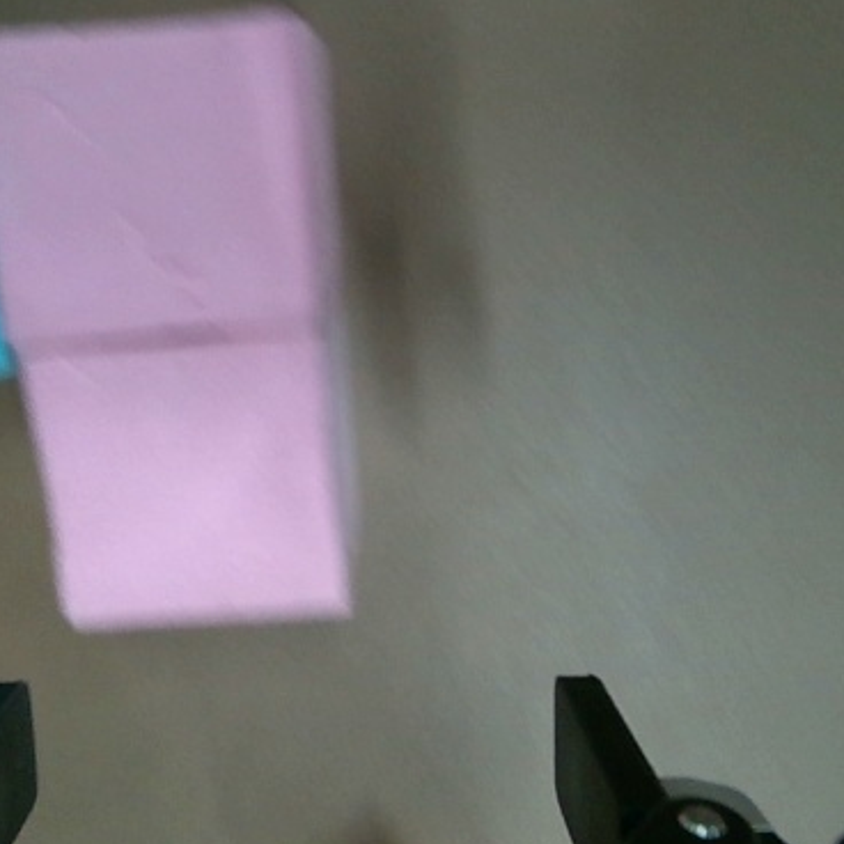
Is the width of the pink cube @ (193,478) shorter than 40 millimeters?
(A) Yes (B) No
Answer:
B
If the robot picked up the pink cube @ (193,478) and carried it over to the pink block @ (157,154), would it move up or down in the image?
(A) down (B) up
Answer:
B
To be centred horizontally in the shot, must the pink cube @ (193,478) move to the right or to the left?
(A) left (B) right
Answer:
B
